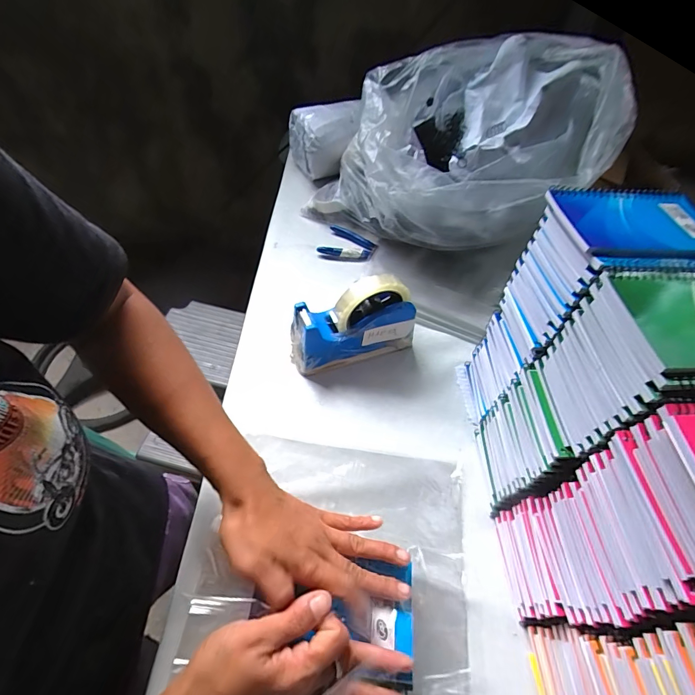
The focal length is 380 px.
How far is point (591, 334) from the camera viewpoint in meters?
0.282

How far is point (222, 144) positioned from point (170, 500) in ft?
3.203

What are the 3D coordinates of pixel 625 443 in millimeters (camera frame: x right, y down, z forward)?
(178, 62, 246)

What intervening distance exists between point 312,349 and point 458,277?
1.305ft

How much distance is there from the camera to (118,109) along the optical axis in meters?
1.089

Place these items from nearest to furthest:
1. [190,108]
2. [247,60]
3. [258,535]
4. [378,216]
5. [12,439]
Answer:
[12,439], [258,535], [378,216], [247,60], [190,108]

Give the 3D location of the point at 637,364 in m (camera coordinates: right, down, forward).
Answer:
(0.182, 0.011, 0.240)

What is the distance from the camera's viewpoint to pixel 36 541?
0.206 meters

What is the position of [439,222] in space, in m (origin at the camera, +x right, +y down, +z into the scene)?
(0.133, -0.181, 0.553)

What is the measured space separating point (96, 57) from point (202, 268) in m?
0.632

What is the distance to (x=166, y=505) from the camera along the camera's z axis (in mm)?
534

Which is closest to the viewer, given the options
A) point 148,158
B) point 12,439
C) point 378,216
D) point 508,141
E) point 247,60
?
point 12,439

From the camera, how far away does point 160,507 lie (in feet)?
1.682

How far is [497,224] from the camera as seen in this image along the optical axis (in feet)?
1.797

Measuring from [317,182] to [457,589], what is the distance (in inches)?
27.45

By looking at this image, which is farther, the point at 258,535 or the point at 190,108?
the point at 190,108

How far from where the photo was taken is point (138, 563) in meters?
0.411

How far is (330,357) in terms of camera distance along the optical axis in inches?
19.51

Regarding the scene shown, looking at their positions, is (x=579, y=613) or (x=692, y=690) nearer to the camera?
(x=692, y=690)

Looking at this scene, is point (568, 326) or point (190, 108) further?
point (190, 108)

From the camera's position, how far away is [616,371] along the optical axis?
0.842 feet

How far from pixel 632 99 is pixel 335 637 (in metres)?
0.672

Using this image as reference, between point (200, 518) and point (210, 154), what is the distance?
1.093m
